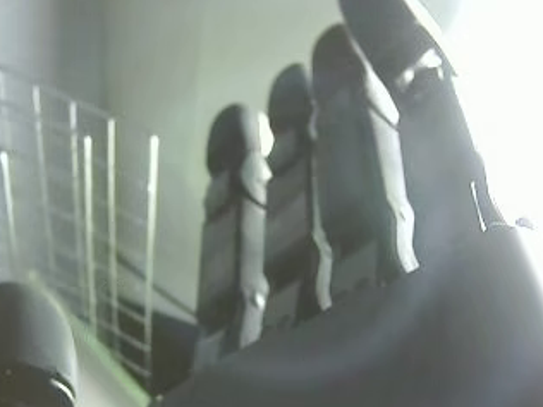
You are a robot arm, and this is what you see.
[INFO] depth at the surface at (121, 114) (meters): 0.53
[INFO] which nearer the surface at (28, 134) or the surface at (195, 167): surface at (28, 134)
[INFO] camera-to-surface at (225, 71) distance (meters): 0.48
